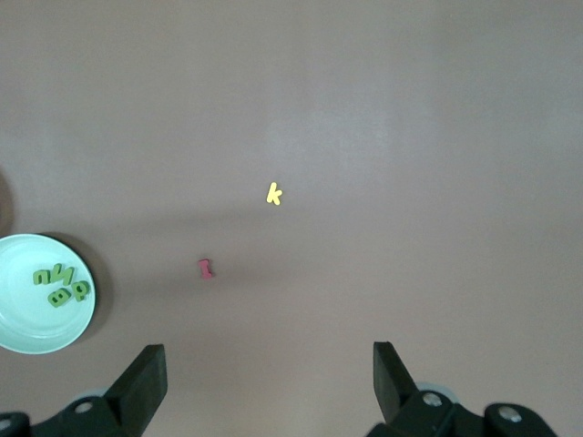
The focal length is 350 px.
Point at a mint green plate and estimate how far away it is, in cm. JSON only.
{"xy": [35, 327], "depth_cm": 58.8}
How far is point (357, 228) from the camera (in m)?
0.59
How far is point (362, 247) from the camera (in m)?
0.60
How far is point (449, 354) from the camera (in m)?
0.63
